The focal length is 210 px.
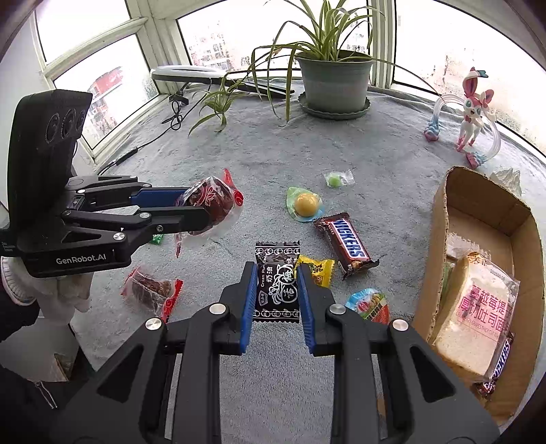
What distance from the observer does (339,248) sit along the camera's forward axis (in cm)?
19.1

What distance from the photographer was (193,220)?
14.2cm

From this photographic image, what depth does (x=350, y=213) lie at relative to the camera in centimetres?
23.1

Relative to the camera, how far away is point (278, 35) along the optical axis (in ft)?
0.808

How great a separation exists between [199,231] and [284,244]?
6.7 centimetres

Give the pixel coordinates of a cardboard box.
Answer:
(440,211)

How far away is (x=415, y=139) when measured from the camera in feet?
0.974

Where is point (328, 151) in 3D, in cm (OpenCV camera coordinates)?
(8.2, -9.8, 30.2)

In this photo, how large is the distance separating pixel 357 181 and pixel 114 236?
26.4 centimetres

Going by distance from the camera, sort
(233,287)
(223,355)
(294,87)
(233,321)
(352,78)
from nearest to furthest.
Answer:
(233,321) → (233,287) → (223,355) → (352,78) → (294,87)

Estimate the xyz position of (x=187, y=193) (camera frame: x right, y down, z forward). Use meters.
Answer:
(-0.067, -0.018, 0.154)

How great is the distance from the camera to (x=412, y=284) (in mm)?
168

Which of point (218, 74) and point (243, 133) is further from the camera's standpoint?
point (218, 74)

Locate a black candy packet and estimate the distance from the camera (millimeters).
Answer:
[277, 279], 117 millimeters

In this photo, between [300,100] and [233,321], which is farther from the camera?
[300,100]

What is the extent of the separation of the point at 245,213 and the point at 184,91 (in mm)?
687

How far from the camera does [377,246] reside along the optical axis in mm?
201

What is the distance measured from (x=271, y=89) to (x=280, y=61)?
0.178 meters

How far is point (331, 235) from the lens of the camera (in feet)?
0.657
